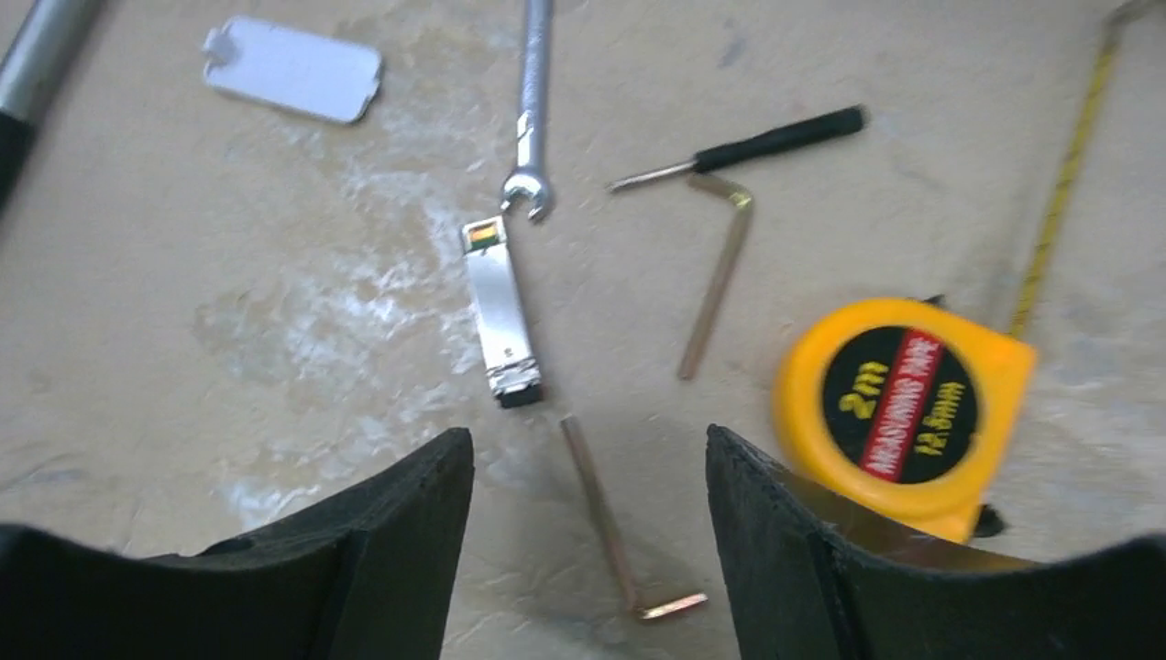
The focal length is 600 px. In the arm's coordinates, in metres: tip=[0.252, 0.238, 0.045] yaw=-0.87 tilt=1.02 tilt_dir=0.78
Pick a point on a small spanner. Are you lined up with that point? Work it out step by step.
Small spanner: at (528, 184)
Going straight down, the gripper lands at: (598, 446)
Error right in the picture ≈ -0.021 m
Error up in the picture ≈ 0.081 m
Picture right, in the arm's axes = (cos(yaw), sin(yaw)) = (cos(-0.87), sin(-0.87)) = (0.645, -0.764)
Picture up, in the arm's axes = (-sin(yaw), cos(yaw)) = (0.764, 0.645)
Move = error right × picture right + error up × picture up = -0.021 × (0.645, -0.764) + 0.081 × (0.764, 0.645) = (0.048, 0.068) m
Goal = tip + move = (0.252, 0.238) + (0.048, 0.068) = (0.300, 0.306) m
Distance to move = √(0.048² + 0.068²) = 0.083 m
Lined up (within 0.02 m)? 0.083 ≥ 0.02, so no
